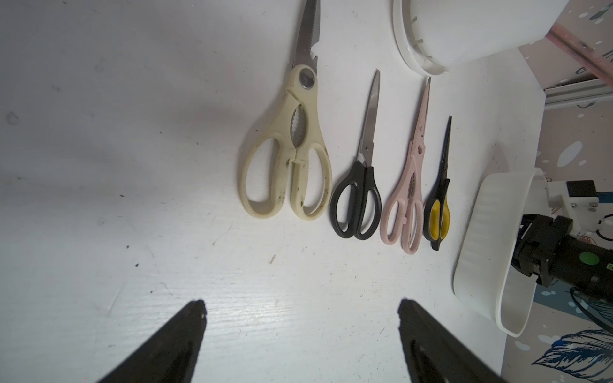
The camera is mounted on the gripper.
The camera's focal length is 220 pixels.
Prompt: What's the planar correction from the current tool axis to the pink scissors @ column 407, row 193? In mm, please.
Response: The sideways and vertical offset from the gripper's axis to the pink scissors @ column 407, row 193 is 133 mm to the right and 42 mm down.

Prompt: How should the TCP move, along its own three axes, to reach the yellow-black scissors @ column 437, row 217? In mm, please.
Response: Shift 187 mm to the right, 81 mm down and 186 mm forward.

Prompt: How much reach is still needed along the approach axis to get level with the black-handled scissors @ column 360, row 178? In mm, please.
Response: About 137 mm, forward only.

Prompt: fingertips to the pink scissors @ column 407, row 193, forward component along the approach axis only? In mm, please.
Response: I'd say 179 mm.

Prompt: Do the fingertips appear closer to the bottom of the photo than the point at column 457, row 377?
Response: No.

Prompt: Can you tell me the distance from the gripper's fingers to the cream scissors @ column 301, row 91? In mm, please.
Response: I estimate 148 mm.

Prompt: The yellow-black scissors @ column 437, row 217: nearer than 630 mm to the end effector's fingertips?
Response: yes

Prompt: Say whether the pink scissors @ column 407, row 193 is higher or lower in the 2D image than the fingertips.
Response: The pink scissors @ column 407, row 193 is higher in the 2D image.

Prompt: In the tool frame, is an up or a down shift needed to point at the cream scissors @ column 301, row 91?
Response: To aim directly at the cream scissors @ column 301, row 91, the end effector must shift, in its own frame, up.

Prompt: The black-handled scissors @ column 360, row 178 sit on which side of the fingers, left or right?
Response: Going by the photo, right.

